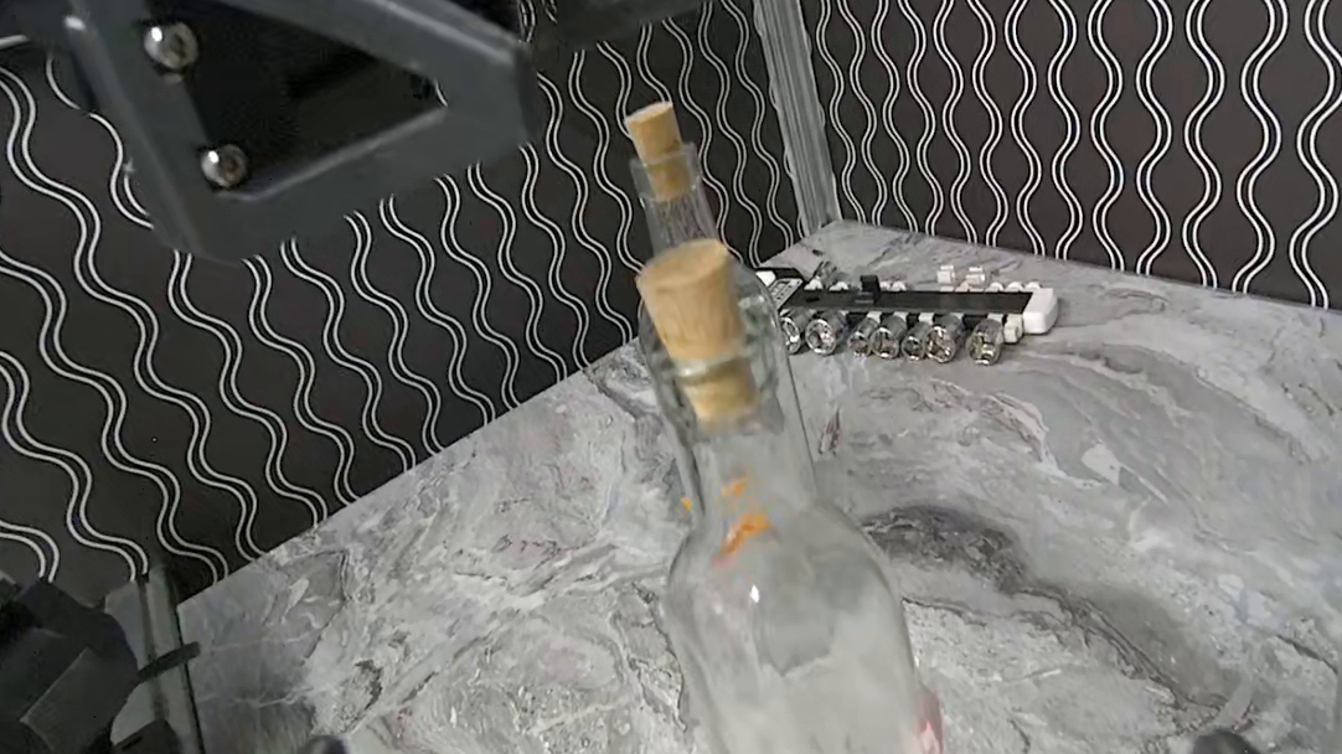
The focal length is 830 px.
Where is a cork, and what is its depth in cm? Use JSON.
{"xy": [686, 283], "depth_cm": 18.0}
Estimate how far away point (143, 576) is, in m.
0.652
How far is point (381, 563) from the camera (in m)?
0.601
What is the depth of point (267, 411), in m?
0.690
